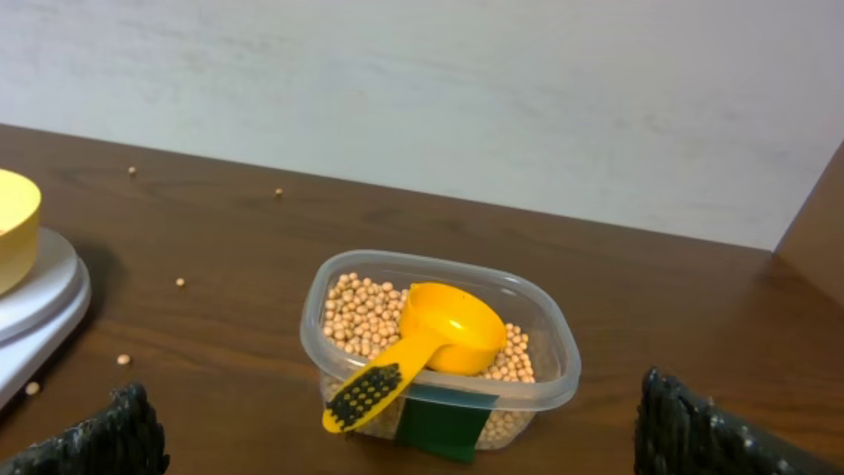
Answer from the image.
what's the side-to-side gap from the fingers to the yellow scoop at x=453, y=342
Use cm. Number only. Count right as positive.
+3.5

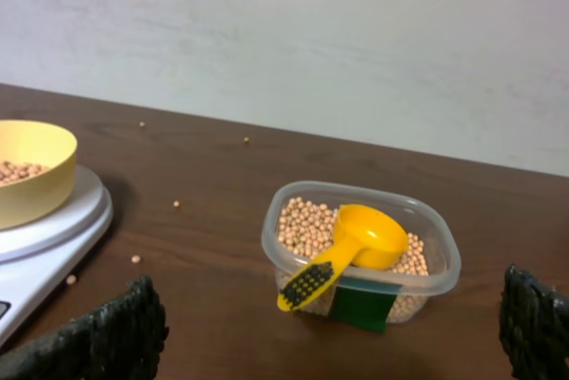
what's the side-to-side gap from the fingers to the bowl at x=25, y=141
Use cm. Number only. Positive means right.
-27.4

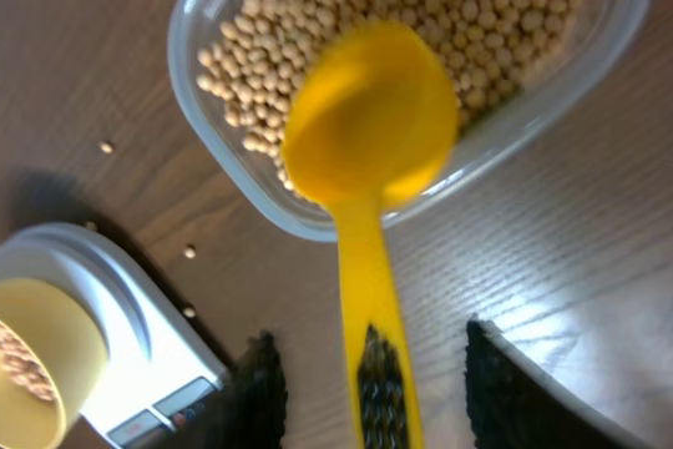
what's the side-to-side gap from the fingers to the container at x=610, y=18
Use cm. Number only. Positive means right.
+7.4

